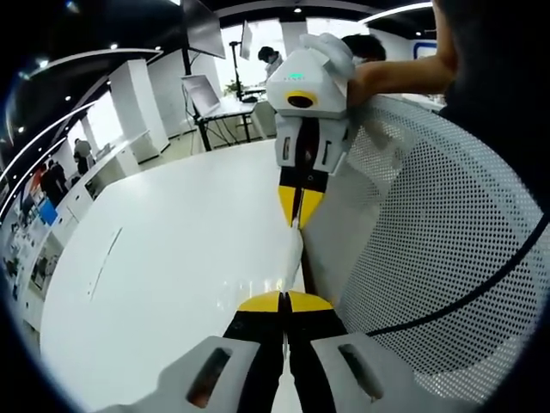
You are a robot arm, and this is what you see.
Q1. depth from camera for the point at (261, 274)
Reply in plain English.
A1. Maybe 0.300m.

Q2. What's the z-distance of the table at (172, 249) from the camera? Reply in plain English.
A2. The camera is 0.365m from the table at (172, 249).

Q3. At what distance from the camera does the point at (226, 230) appear? Reply in plain English.
A3. I'd say 0.391m.

Q4. Going by depth from the camera, is the point at (161, 256) the nearer one relative to the point at (198, 177)? Write 1 for yes and 0 for no.
A4. 1

Q5. quick q: the point at (180, 237) under 0.3m from the cam? Write 1 for yes and 0 for no.
A5. 0

Q6. The point at (167, 298) closer than 0.4m to the lens? Write 1 for yes and 0 for no.
A6. 1

